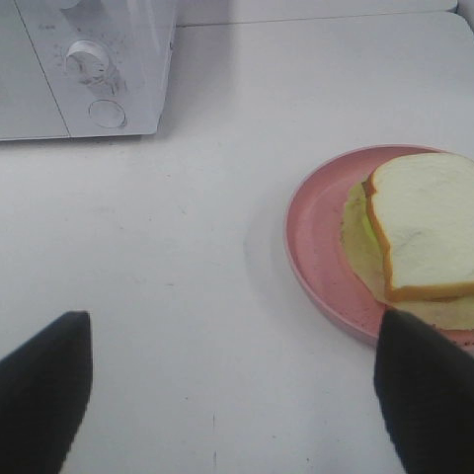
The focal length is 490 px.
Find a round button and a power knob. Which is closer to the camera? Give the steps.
Round button: pixel (107, 114), depth ≈ 49.9 cm
Power knob: pixel (89, 64), depth ≈ 43.7 cm
Comparison: 43.7 < 49.9
Closer to the camera: power knob
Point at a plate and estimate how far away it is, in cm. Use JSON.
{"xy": [326, 276], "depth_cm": 40.8}
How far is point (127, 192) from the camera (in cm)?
49.3
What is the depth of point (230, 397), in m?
0.36
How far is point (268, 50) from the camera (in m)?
0.64
